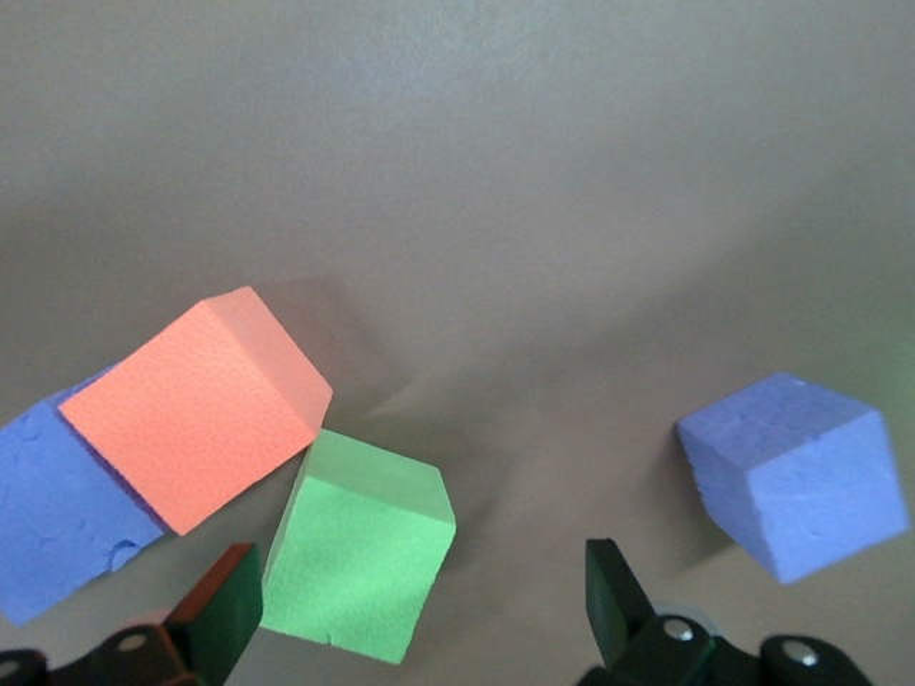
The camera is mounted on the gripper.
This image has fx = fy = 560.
**Trading the positions of the green block at (359, 549) and the purple block at (57, 506), which of them, the purple block at (57, 506) or the green block at (359, 549), moves to the left?**
The green block.

**If a cover slid in from the right edge of the image, would the orange block at (193, 406) be hidden after or before the green block at (359, 549)?**
After.

**Which way, right or left, should you tell someone standing in front of the camera and facing it to turn so the purple block at (57, 506) is straight ahead?**
Right.

